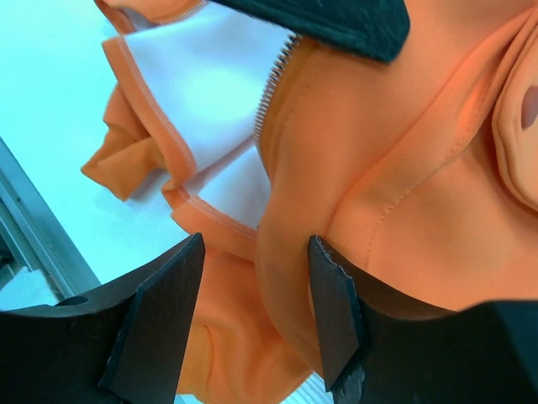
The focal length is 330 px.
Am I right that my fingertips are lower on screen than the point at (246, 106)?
yes
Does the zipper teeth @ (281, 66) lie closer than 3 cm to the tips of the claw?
no
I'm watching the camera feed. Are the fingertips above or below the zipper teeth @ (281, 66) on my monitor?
below
